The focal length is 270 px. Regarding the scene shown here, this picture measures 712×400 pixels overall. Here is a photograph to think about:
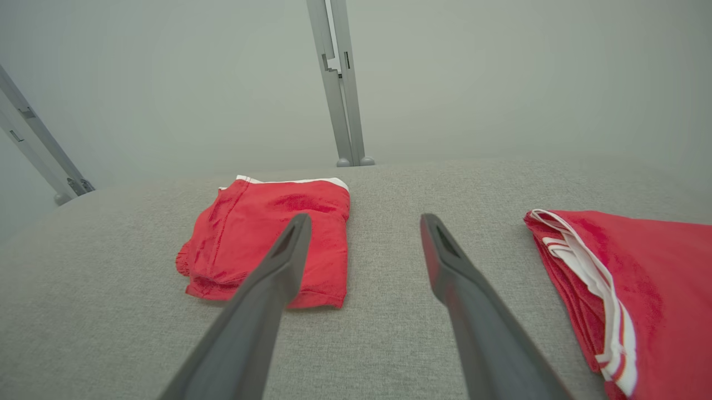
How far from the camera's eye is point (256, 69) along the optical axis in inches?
26.10

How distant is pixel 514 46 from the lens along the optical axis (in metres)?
0.56

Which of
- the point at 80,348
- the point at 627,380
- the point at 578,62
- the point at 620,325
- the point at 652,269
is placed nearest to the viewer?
the point at 627,380

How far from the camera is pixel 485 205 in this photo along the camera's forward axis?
0.32 m

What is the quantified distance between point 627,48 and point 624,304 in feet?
2.07

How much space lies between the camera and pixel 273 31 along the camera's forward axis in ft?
2.00

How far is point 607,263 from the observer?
20.6 cm

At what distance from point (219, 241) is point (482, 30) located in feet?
2.02

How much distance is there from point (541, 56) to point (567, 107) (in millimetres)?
137

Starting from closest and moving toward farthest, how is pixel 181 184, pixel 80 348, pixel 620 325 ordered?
pixel 620 325 < pixel 80 348 < pixel 181 184

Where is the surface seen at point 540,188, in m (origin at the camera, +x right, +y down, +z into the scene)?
(0.233, -0.012, 0.341)

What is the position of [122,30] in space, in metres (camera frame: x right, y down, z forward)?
(-0.580, -0.417, 0.653)

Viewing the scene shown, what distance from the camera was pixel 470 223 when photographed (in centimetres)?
30.0

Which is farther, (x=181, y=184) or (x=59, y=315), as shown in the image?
(x=181, y=184)

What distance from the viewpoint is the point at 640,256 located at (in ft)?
0.66

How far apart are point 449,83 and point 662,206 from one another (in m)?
0.44

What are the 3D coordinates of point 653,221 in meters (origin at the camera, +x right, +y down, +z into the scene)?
(0.286, 0.022, 0.251)

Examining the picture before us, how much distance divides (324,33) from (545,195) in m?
0.54

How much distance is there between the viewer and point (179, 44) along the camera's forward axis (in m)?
0.65

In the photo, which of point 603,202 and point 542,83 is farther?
point 542,83

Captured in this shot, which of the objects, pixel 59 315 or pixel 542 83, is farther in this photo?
pixel 542 83

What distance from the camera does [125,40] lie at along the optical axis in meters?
0.67

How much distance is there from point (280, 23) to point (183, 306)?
59.5 cm
